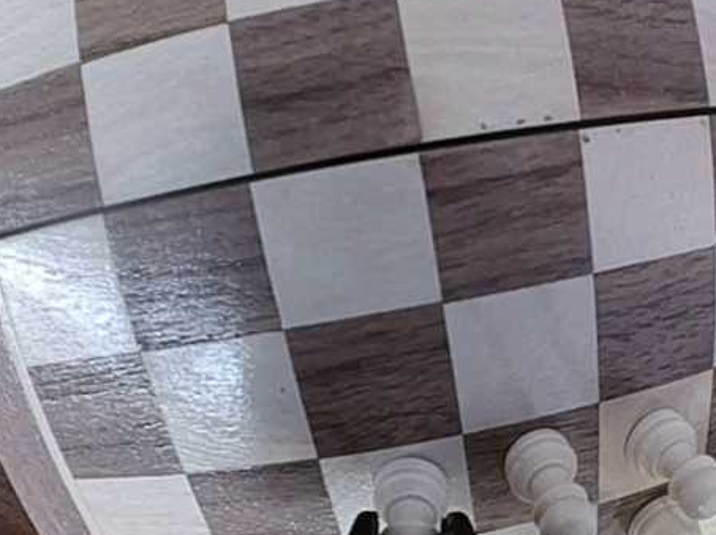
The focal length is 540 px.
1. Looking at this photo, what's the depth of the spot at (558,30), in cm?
8.7 cm
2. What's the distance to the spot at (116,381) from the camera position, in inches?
4.1 in
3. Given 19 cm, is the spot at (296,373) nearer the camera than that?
yes
